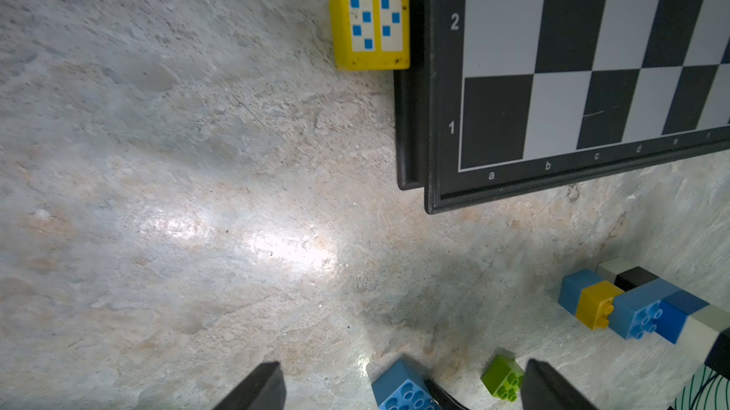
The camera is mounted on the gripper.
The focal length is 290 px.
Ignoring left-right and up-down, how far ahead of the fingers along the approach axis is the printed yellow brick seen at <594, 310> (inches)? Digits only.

5.1

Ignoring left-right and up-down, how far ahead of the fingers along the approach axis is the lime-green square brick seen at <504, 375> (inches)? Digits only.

4.6

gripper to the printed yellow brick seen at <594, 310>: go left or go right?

right

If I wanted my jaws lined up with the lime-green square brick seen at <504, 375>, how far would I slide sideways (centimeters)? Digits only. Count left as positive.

-9.9

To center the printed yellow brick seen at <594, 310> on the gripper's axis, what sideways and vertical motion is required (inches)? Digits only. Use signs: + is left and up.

[-6.9, -4.0]

